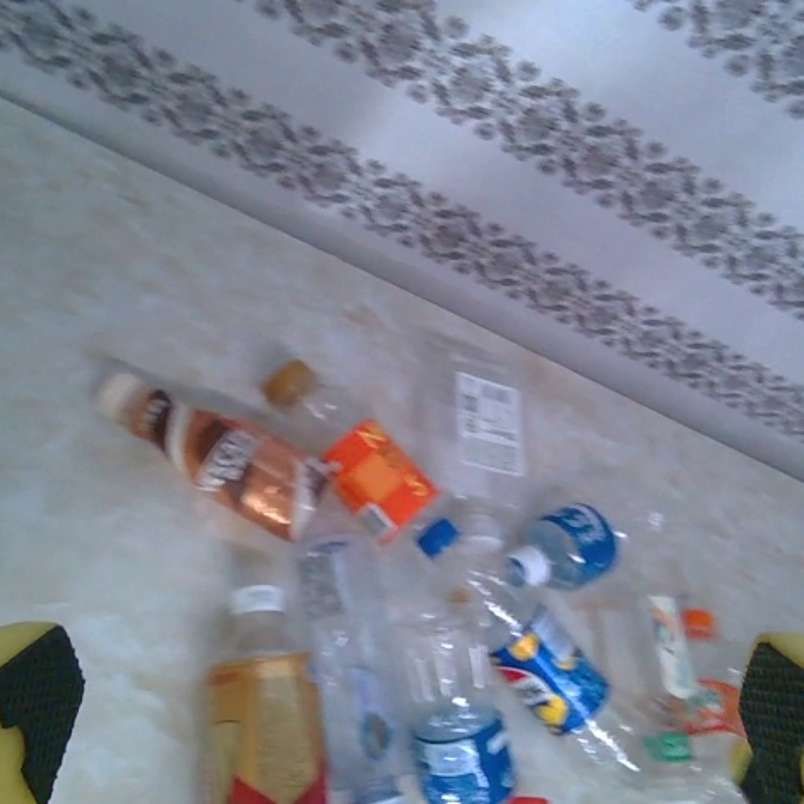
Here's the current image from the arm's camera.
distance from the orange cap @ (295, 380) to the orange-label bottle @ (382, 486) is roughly 0.103 m
